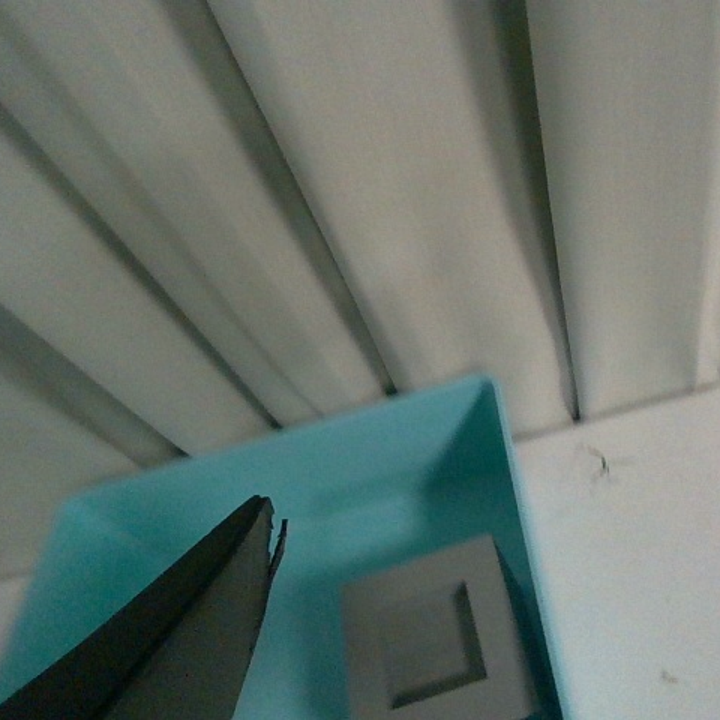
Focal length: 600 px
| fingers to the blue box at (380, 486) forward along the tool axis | 26.0cm |
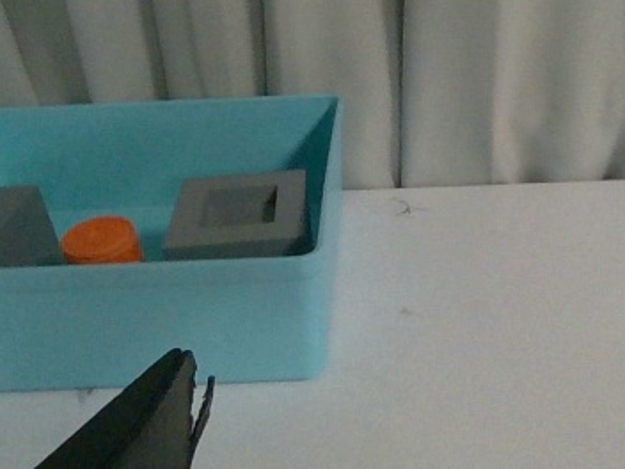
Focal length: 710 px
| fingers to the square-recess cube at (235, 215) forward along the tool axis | 33.5cm |
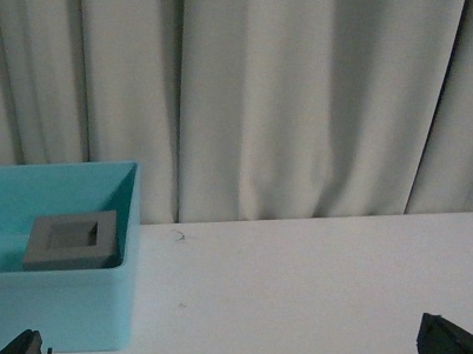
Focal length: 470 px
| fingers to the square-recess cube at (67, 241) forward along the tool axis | 33.3cm |
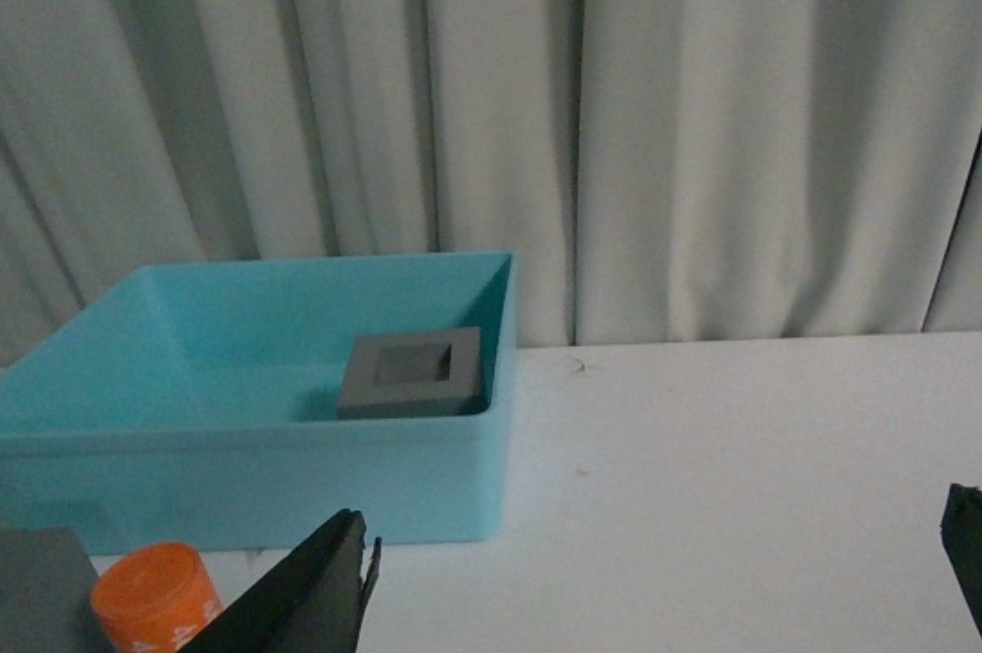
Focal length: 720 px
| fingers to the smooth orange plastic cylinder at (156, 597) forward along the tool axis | 14.5cm |
